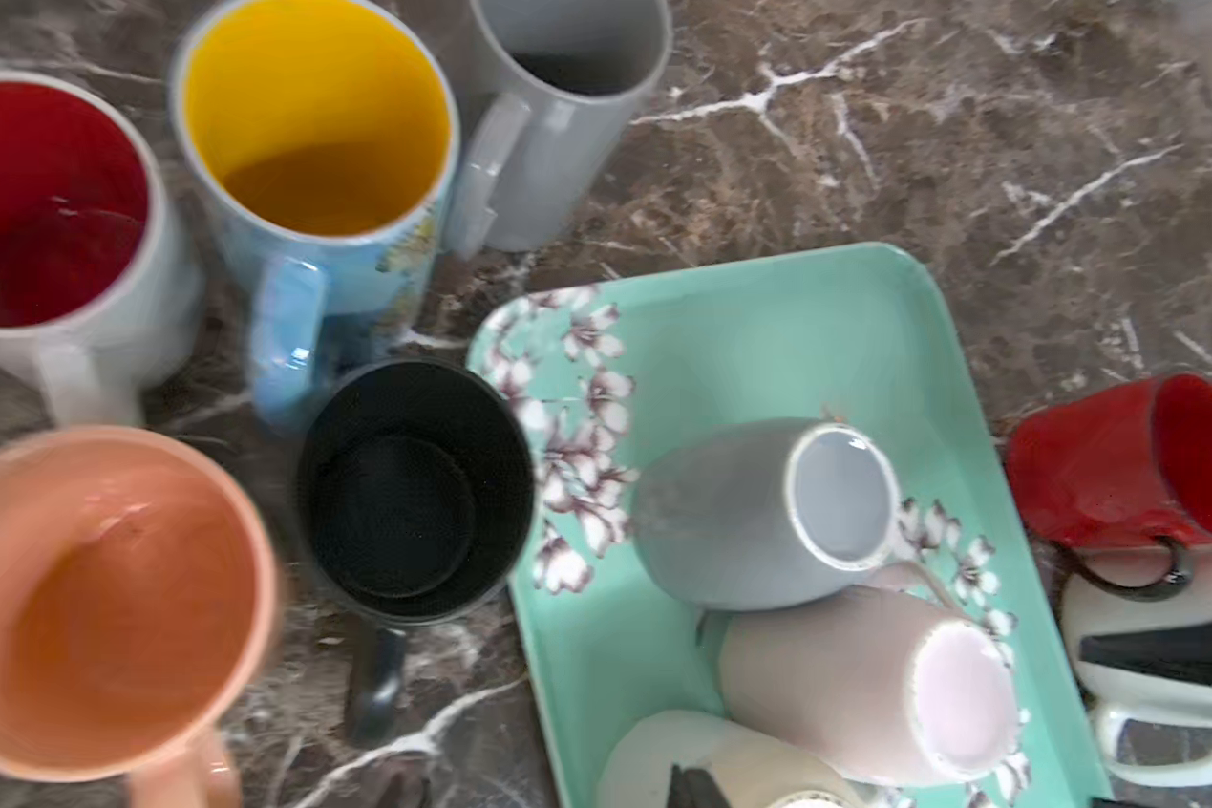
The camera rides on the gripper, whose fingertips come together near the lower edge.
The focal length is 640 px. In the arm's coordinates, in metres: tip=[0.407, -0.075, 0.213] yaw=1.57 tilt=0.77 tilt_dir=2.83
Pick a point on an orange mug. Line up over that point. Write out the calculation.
Orange mug: at (79, 600)
Going straight down, the gripper lands at: (421, 678)
Gap right in the picture ≈ -0.130 m
Gap up in the picture ≈ 0.031 m
Picture right, in the arm's axes = (cos(yaw), sin(yaw)) = (cos(1.57), sin(1.57)) = (0.001, 1.000)
Picture up, in the arm's axes = (-sin(yaw), cos(yaw)) = (-1.000, 0.001)
Move = gap right × picture right + gap up × picture up = -0.130 × (0.001, 1.000) + 0.031 × (-1.000, 0.001) = (-0.031, -0.130) m
New position = tip + move = (0.407, -0.075) + (-0.031, -0.130) = (0.376, -0.205) m
Distance to move = √((-0.031)² + (-0.130)²) = 0.134 m
Lined up already (within 0.02 m)? 0.134 ≥ 0.02, so no
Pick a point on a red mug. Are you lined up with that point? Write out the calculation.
Red mug: at (1130, 462)
Going straight down, the gripper lands at: (421, 678)
Gap right in the picture ≈ 0.356 m
Gap up in the picture ≈ 0.096 m
Picture right, in the arm's axes = (cos(yaw), sin(yaw)) = (cos(1.57), sin(1.57)) = (0.001, 1.000)
Picture up, in the arm's axes = (-sin(yaw), cos(yaw)) = (-1.000, 0.001)
Move = gap right × picture right + gap up × picture up = 0.356 × (0.001, 1.000) + 0.096 × (-1.000, 0.001) = (-0.096, 0.356) m
New position = tip + move = (0.407, -0.075) + (-0.096, 0.356) = (0.311, 0.281) m
Distance to move = √((-0.096)² + 0.356²) = 0.369 m
Lined up (within 0.02 m)? 0.369 ≥ 0.02, so no
